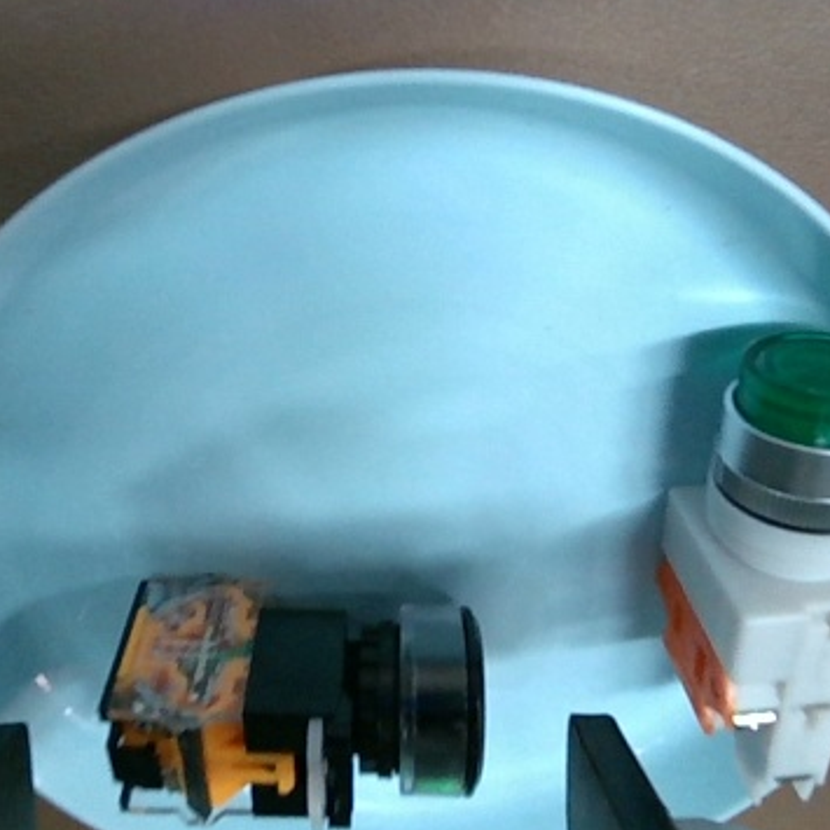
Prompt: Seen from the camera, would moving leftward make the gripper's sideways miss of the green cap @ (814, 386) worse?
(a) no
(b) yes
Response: (b) yes

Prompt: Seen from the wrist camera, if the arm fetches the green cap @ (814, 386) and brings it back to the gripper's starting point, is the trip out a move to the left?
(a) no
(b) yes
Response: (a) no

